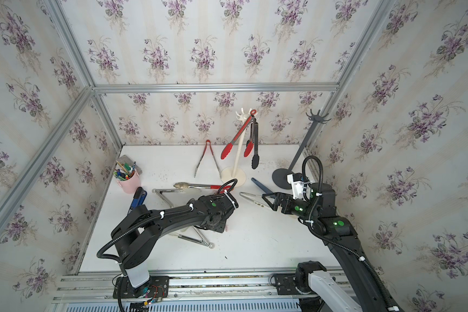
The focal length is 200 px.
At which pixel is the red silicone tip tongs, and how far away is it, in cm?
(227, 148), 83.9 cm
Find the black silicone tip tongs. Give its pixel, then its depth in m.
(255, 160), 0.877 m
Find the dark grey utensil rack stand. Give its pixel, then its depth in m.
(280, 175), 1.100 m
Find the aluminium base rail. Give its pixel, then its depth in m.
(249, 292), 0.739 m
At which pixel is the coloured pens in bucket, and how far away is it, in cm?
(124, 171), 97.6 cm
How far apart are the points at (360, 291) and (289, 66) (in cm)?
89.1
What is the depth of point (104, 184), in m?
1.101
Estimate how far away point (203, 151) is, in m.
1.194
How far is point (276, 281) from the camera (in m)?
0.754
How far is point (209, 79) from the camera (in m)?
0.977
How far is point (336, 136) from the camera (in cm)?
103.7
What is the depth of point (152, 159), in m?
1.225
